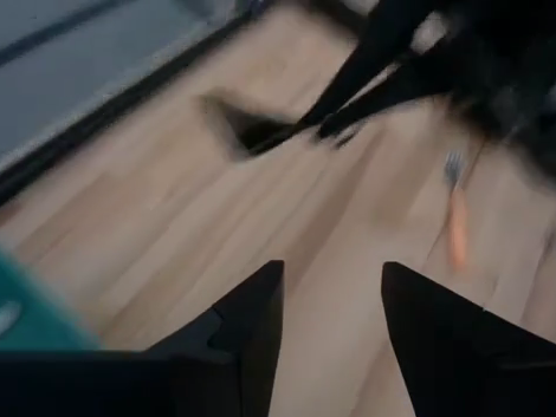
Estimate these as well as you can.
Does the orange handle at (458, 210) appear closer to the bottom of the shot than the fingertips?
No.
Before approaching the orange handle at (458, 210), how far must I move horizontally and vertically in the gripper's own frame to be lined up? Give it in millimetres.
Move 192 millimetres to the right and 110 millimetres down.
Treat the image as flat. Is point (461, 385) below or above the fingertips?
Point (461, 385) appears below the fingertips in the image.
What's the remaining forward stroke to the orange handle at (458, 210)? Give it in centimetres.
Around 38.2 centimetres to go.
